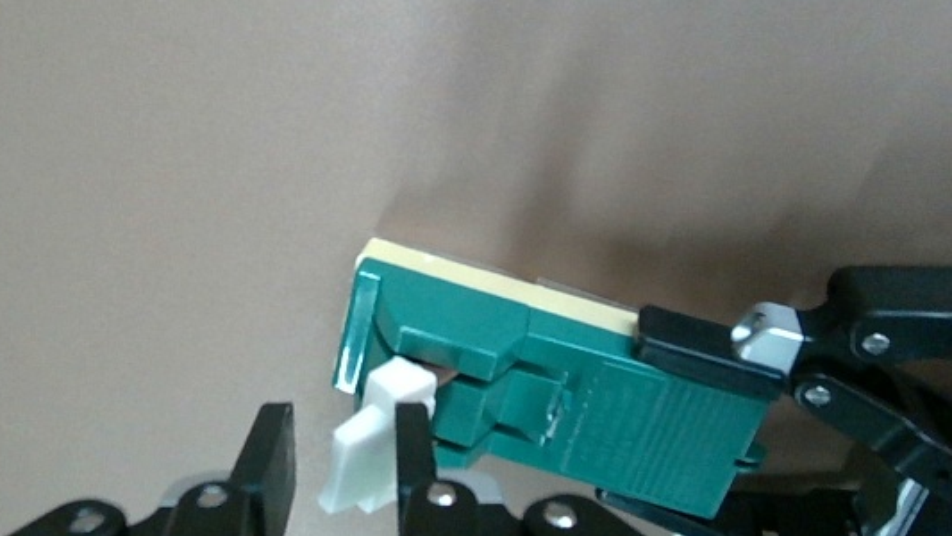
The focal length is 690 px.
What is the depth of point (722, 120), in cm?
18.7
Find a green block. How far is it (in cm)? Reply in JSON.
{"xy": [552, 395], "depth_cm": 18.3}
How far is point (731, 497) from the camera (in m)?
0.201
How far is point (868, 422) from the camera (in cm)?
16.1
